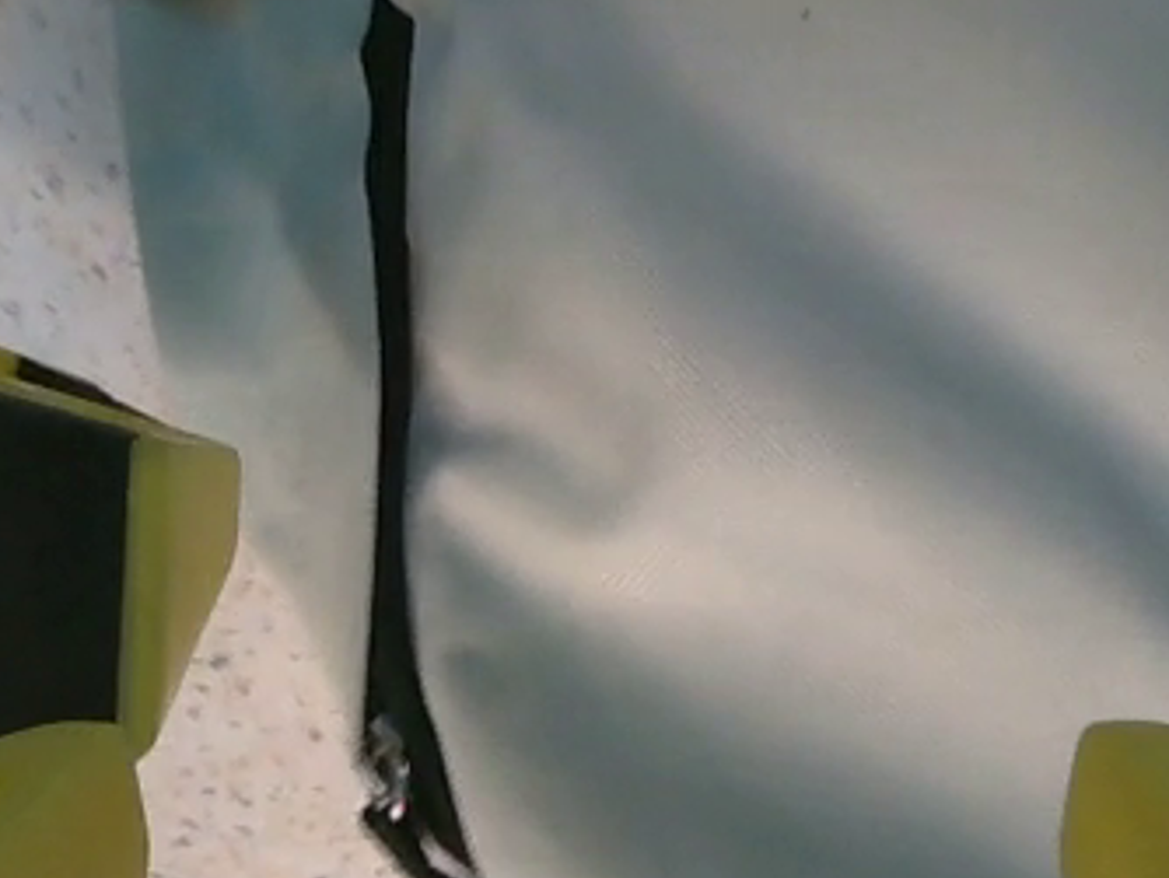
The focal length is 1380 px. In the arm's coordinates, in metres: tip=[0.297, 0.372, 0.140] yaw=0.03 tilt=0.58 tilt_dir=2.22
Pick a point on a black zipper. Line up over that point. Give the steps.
Black zipper: at (414, 823)
Where the gripper would land: (834, 553)
Gap right in the image ≈ -0.056 m
Gap up in the image ≈ -0.039 m
Image right, in the arm's axes = (cos(yaw), sin(yaw)) = (cos(0.03), sin(0.03)) = (1.000, 0.030)
Image up, in the arm's axes = (-sin(yaw), cos(yaw)) = (-0.030, 1.000)
Move = gap right × image right + gap up × image up = -0.056 × (1.000, 0.030) + (-0.039) × (-0.030, 1.000) = (-0.055, -0.041) m
New position = tip + move = (0.297, 0.372) + (-0.055, -0.041) = (0.242, 0.331) m
Distance to move = √((-0.055)² + (-0.041)²) = 0.069 m
Lined up to begin with (within 0.02 m)? 0.069 ≥ 0.02, so no
